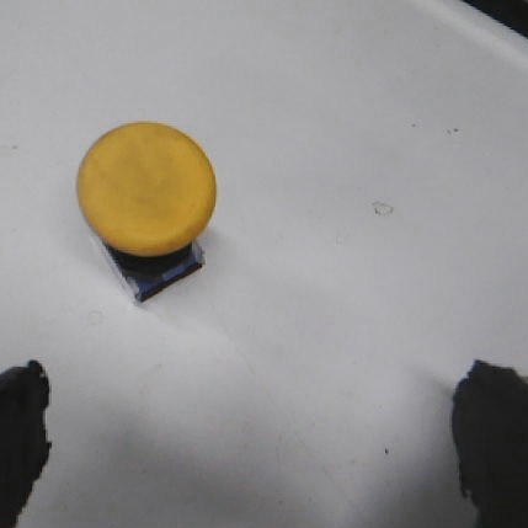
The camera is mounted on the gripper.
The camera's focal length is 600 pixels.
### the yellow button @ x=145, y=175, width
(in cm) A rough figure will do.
It measures about 4 cm.

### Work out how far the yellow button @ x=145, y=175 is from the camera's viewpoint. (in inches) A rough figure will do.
7 in or so.

